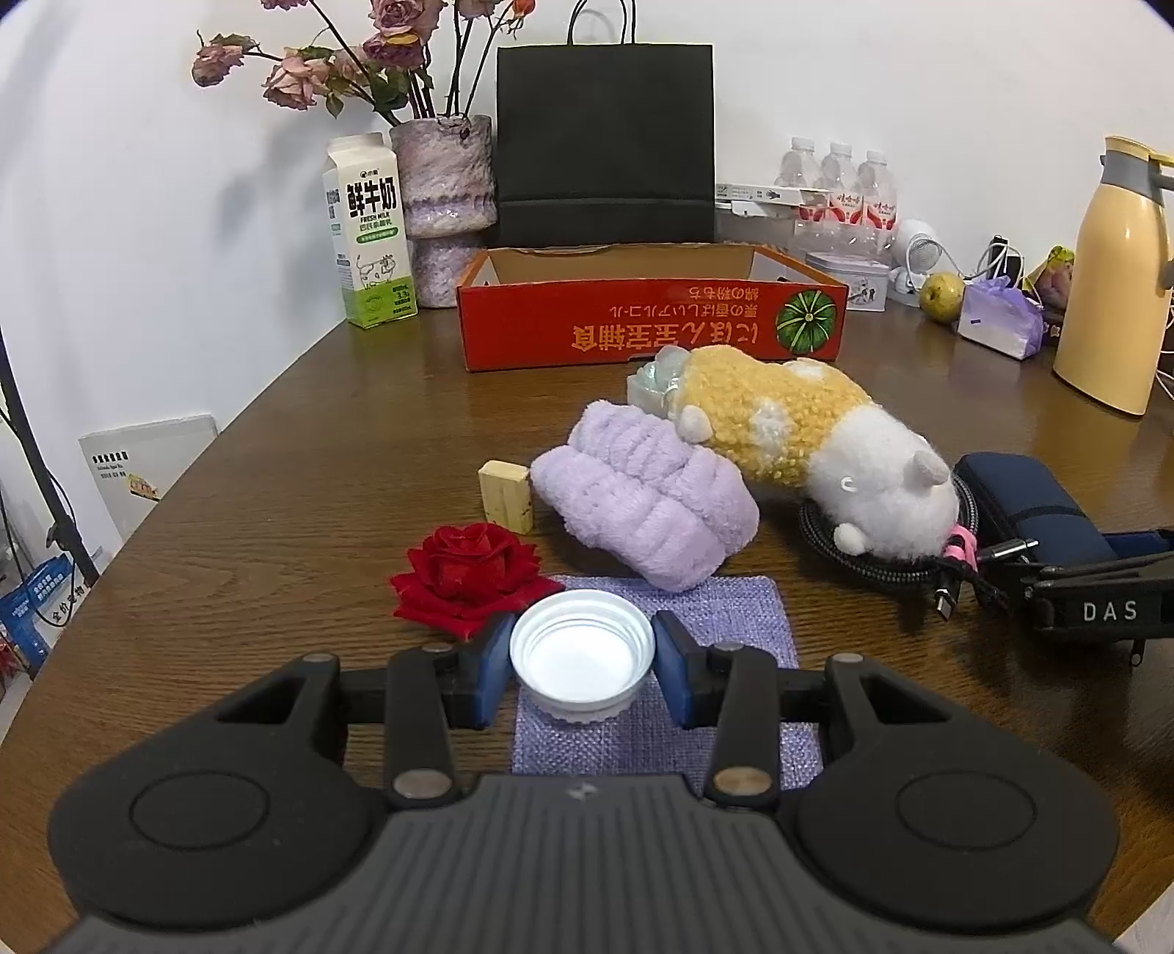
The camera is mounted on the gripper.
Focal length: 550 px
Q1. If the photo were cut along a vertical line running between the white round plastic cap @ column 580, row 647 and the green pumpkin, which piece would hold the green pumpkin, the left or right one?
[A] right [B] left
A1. A

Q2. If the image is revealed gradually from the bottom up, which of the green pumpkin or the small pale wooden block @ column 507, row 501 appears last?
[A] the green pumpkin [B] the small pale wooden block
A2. A

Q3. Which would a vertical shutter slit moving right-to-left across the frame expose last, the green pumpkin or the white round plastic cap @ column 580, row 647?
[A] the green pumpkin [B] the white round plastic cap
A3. B

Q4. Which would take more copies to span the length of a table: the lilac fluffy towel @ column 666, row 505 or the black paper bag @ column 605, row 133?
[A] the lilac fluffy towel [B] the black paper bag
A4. A

